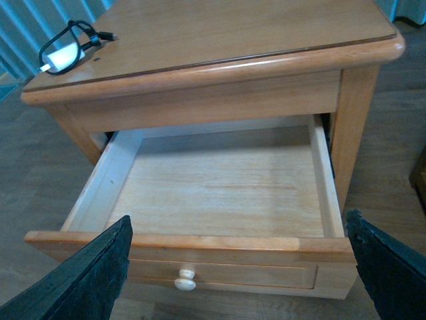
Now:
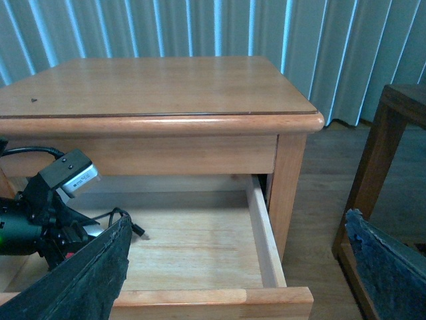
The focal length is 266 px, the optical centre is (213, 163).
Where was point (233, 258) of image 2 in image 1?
[292, 197]
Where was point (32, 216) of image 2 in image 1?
moved
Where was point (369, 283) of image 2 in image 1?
on the gripper
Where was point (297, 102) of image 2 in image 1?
[370, 23]
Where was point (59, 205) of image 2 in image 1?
moved
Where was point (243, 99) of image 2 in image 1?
[300, 29]
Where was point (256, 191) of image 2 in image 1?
[317, 130]
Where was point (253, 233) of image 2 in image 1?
[314, 172]
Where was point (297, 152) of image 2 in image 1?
[366, 87]
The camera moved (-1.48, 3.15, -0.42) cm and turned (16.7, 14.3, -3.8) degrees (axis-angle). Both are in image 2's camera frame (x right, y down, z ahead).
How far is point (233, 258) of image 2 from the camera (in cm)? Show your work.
In image 1: (292, 197)
Lens distortion: small
With the camera's turn undone = (292, 197) rotated by (-16.7, -14.3, 3.8) degrees = (222, 282)
Parallax in y = 282 - 258 = 24 px
Pixels from centre = 282 - 163 = 119 px
Depth = (focal length × move down - pixels from centre × move ahead) / parallax = (266 × 3.15 - 119 × (-0.42)) / 24 = (837.9 - (-49.98)) / 24 = 887.88 / 24 = 37.0 cm
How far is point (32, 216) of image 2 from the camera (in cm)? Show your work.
In image 1: it moved, so can't triangulate
Depth by eye ≈ 26.1 cm
